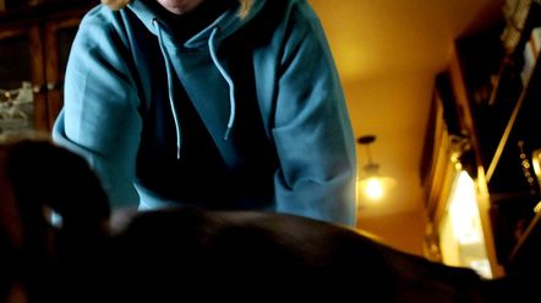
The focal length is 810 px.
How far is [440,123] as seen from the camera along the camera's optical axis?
4.97 m

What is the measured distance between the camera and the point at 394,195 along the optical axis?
6994 mm

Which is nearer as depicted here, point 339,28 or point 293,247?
point 293,247

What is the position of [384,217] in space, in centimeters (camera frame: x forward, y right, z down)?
(729, 102, 59)

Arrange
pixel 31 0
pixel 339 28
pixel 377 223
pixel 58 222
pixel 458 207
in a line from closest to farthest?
pixel 58 222 < pixel 31 0 < pixel 339 28 < pixel 458 207 < pixel 377 223

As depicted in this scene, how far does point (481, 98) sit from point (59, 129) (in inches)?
129

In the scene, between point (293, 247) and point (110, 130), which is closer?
point (293, 247)

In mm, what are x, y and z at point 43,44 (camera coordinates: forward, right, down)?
(2925, -823, -386)

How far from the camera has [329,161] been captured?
1.03 m

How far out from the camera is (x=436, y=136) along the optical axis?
5.24 meters

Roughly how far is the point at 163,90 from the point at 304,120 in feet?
0.67

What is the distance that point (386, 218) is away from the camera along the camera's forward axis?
7.33 meters

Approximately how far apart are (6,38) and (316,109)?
222 cm

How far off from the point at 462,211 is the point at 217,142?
4122 mm

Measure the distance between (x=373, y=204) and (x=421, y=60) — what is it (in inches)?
95.1

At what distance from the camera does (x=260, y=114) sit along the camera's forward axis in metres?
1.11

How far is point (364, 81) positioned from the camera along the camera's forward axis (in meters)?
4.67

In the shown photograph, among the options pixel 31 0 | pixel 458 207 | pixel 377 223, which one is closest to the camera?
pixel 31 0

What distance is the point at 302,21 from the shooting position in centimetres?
110

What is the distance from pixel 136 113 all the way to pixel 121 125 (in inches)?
1.3

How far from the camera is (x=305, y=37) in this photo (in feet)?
3.54

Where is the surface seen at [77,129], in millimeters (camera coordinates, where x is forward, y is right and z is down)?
(1035, -247, -28)

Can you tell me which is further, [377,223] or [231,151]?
[377,223]
